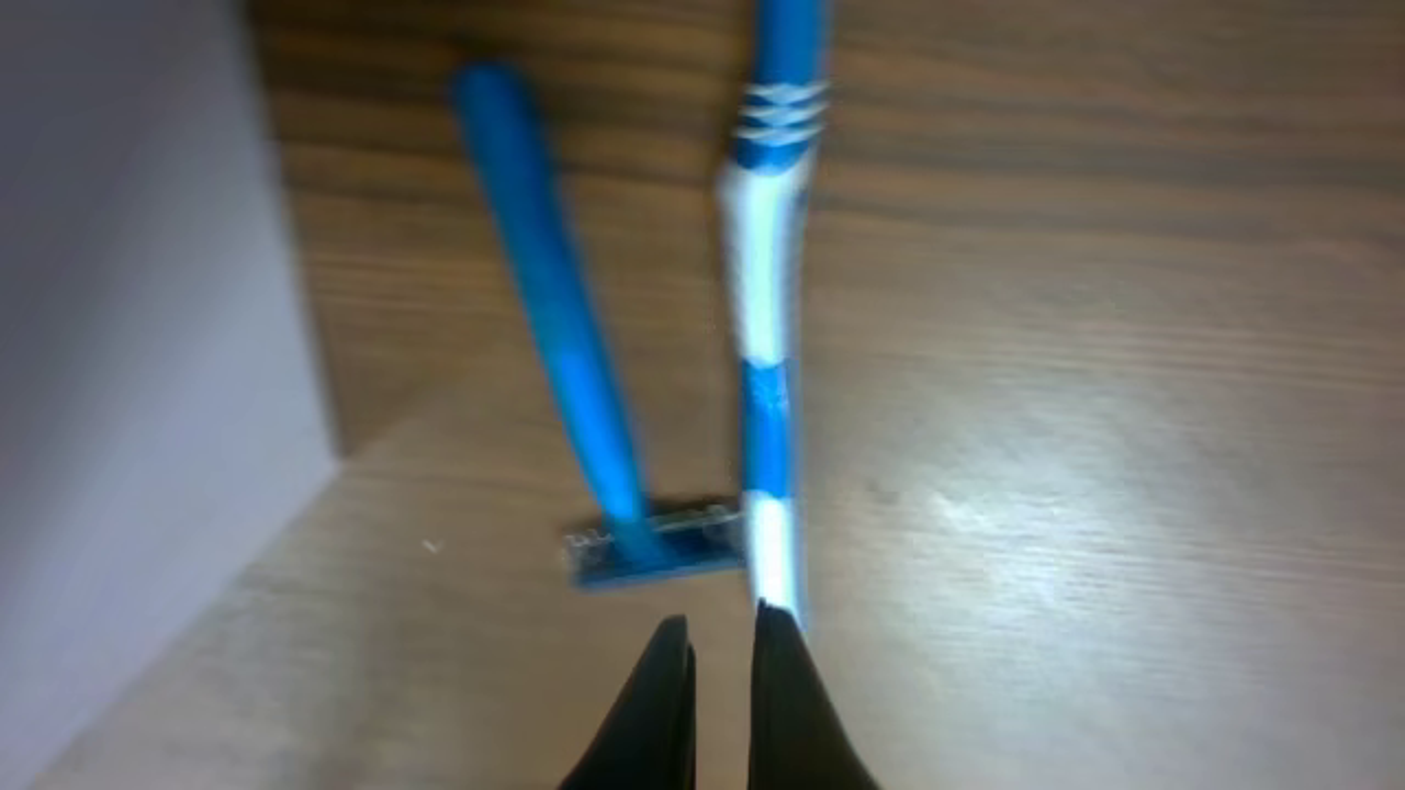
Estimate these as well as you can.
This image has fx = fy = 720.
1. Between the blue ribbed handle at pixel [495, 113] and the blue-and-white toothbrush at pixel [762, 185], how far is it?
5.1 cm
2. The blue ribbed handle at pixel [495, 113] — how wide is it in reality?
1.2 cm
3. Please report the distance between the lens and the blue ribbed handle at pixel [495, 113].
13.1 cm
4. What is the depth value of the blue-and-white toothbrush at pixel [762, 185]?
13.5 cm
